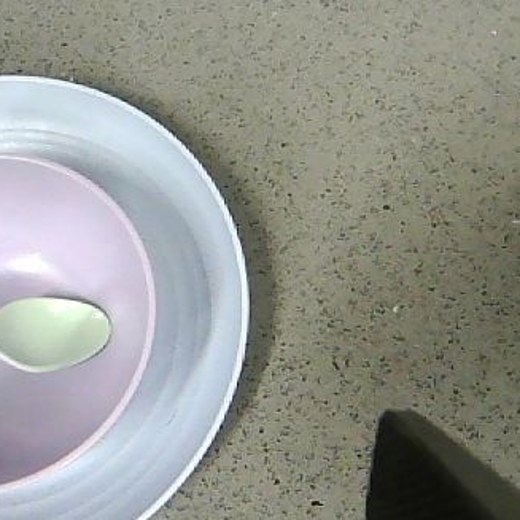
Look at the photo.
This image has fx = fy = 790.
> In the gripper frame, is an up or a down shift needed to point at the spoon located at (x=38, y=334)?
Down.
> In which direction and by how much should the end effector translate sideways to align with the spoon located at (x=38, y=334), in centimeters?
5.4 centimeters left.
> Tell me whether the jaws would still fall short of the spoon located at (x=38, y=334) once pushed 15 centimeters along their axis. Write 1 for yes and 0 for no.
1
